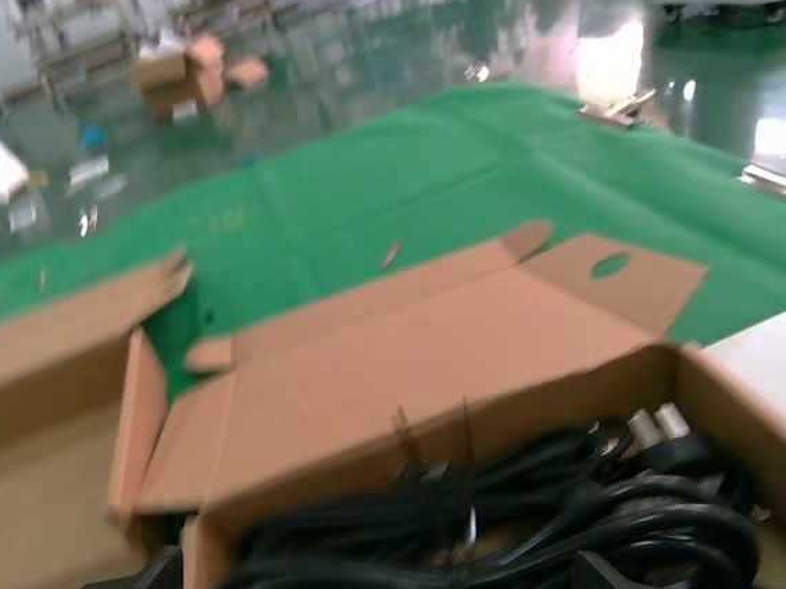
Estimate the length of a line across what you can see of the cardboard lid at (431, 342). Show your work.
Actual size ≈ 32.1 cm
Edge pixels: (159, 443), (666, 257)
Apparent size = √((666 − 159)² + (443 − 257)²) = 540 px
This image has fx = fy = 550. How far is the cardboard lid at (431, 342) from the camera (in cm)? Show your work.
Depth = focal length × actual size ÷ apparent size = 550 × 32.1 ÷ 540 = 32.7 cm
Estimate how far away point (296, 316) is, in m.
0.456
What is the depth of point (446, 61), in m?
3.571
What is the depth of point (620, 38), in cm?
305.2
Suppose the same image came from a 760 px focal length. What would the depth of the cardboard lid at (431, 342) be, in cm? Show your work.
Depth = focal length × actual size ÷ apparent size = 760 × 32.1 ÷ 540 = 45.2 cm
